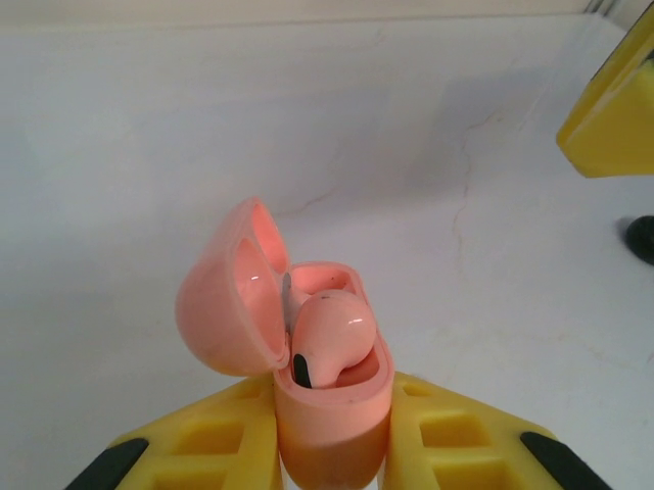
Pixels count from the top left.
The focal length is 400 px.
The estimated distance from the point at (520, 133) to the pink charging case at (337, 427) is 0.436 metres.
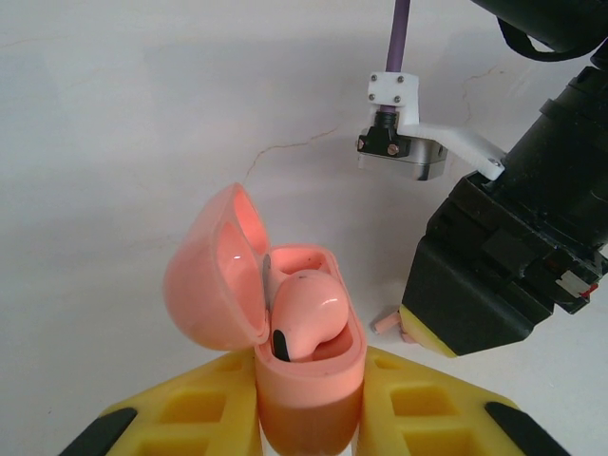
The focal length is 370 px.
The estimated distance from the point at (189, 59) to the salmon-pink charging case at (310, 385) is 0.334 metres.
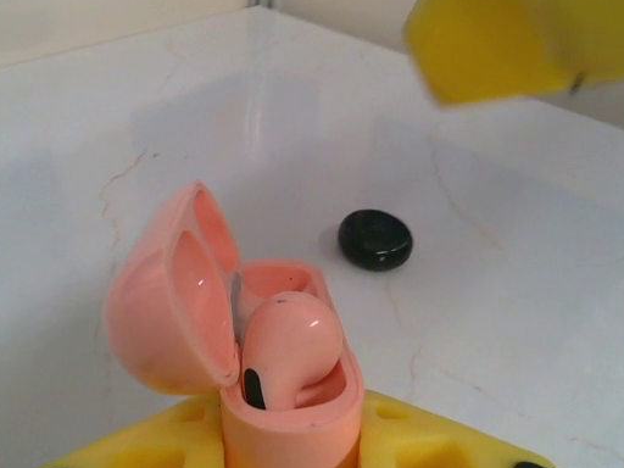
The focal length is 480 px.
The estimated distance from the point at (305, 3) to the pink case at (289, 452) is 0.798 metres.
